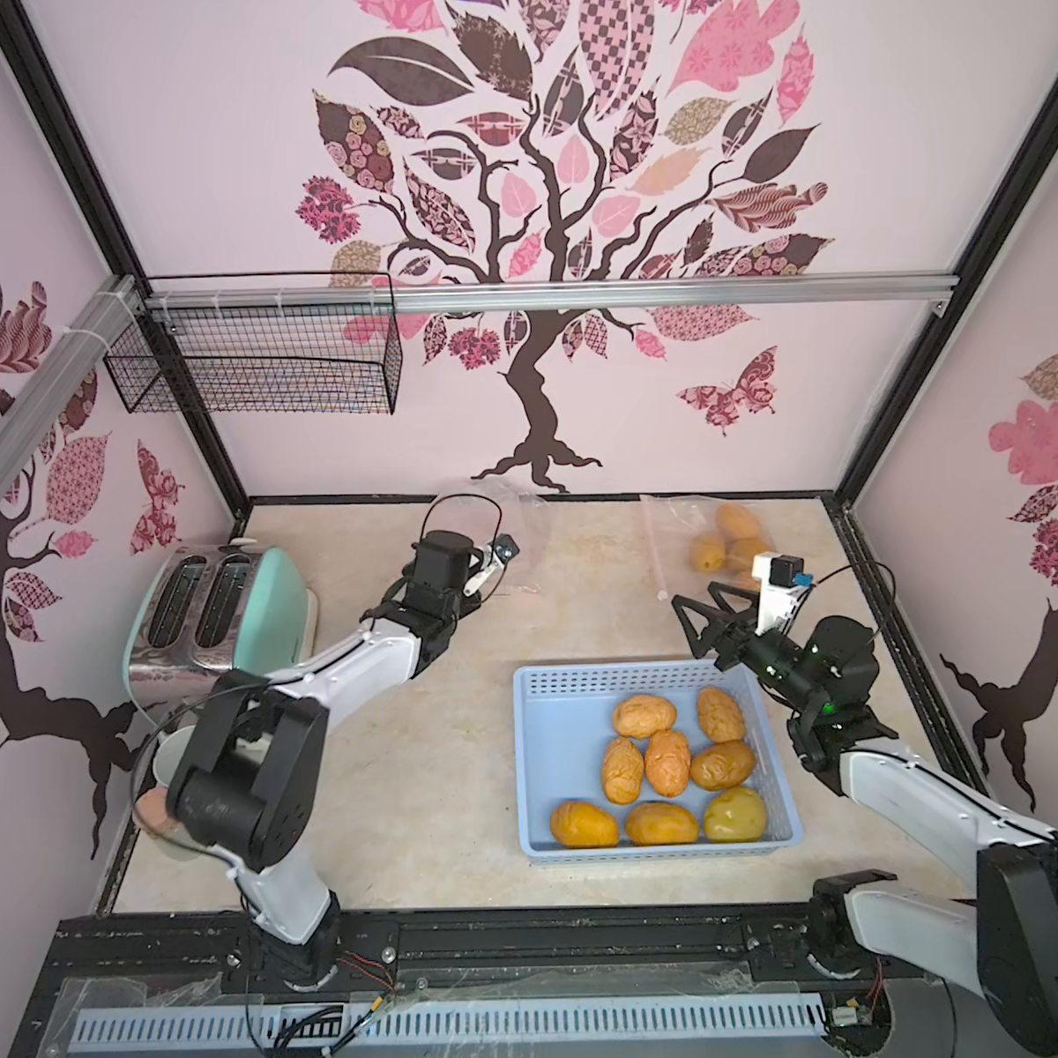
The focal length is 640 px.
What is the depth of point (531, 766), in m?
0.900
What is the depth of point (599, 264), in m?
0.937
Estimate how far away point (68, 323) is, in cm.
80.2
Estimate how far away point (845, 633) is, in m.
0.653
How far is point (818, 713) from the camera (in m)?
0.664
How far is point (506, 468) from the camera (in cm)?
123.0
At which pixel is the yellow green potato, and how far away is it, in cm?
(738, 810), 82.2 cm
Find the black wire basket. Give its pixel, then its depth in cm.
(328, 359), 80.3 cm
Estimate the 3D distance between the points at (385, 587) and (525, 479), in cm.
55.7
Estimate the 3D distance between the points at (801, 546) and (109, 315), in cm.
114.3
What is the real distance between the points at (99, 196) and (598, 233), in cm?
65.1
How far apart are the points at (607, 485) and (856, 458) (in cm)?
46.7
